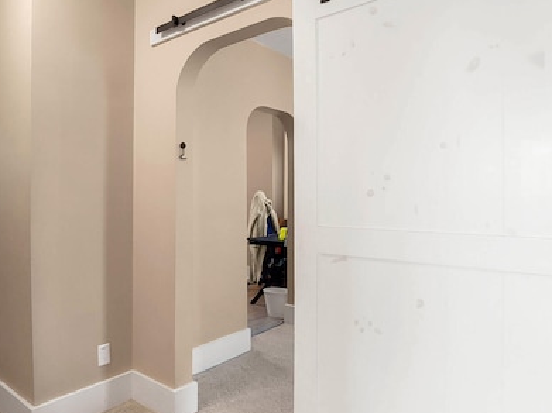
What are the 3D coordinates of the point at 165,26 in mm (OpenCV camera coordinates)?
(-579, -940, 2197)

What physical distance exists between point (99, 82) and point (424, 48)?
5.41ft

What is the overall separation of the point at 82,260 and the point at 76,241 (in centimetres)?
11

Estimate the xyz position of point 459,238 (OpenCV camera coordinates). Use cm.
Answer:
(53, 10, 136)

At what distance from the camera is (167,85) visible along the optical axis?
2.25 meters

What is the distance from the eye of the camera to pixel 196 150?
3042 millimetres

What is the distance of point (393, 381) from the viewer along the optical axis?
1.47 metres

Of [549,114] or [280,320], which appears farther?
[280,320]

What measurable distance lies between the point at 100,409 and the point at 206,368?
0.93 meters

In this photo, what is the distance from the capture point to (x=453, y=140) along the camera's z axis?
1373 millimetres

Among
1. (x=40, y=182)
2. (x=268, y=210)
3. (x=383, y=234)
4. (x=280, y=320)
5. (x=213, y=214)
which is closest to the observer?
(x=383, y=234)

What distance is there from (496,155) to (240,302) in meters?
2.49

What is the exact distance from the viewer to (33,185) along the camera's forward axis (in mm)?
1955

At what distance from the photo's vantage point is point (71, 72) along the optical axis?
6.95ft

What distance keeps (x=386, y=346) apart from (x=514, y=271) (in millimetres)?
451

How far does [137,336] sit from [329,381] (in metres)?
1.29

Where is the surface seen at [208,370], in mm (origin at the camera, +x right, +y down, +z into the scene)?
(-495, 1177, 3021)

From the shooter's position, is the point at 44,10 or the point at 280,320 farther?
the point at 280,320

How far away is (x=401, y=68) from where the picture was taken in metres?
1.45

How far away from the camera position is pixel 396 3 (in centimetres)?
147

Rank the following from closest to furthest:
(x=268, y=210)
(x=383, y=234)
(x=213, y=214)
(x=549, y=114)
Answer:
(x=549, y=114)
(x=383, y=234)
(x=213, y=214)
(x=268, y=210)

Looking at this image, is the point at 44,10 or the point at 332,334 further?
the point at 44,10

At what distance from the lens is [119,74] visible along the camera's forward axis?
2.34 meters
